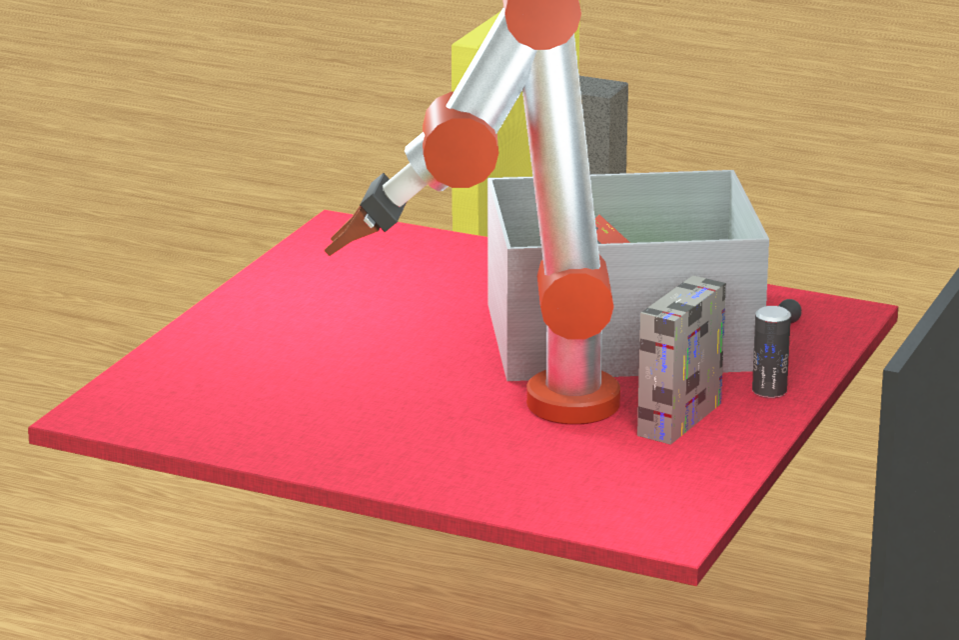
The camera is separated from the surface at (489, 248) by 4.37 m.
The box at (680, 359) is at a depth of 3.93 m.
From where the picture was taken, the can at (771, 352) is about 4.08 m away.
